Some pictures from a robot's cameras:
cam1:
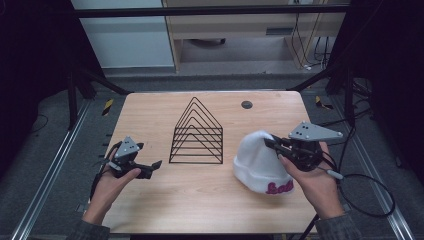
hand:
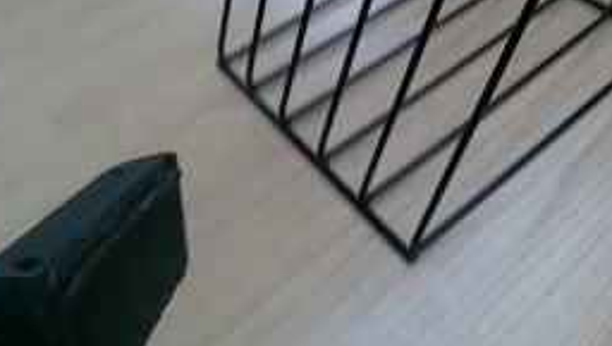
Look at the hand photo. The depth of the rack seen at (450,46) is two hundred eighty-one millimetres.
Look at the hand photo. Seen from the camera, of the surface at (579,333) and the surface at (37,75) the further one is the surface at (37,75).
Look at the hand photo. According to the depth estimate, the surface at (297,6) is three hundred twenty millimetres from the camera.
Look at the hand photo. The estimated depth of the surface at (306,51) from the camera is two hundred ninety-one millimetres.
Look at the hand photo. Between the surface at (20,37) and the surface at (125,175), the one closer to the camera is the surface at (125,175).
